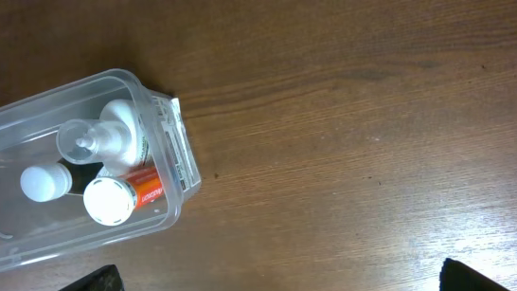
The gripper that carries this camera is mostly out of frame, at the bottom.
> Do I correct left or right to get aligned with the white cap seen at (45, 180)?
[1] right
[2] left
[2] left
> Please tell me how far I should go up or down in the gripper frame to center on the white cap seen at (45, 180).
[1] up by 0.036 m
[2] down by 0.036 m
[2] down by 0.036 m
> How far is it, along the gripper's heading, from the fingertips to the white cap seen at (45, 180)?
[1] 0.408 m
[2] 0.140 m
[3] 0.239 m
[2] 0.140 m
